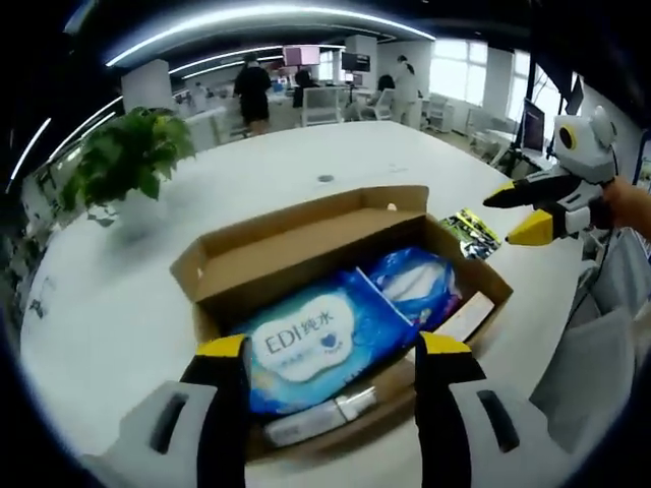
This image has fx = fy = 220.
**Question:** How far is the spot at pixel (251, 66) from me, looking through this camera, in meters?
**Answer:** 1.754 meters

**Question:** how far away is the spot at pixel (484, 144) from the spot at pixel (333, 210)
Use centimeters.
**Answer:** 252.8 centimeters

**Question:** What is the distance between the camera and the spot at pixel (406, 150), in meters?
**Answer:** 0.693 meters

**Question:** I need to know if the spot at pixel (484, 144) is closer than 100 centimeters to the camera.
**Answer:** no

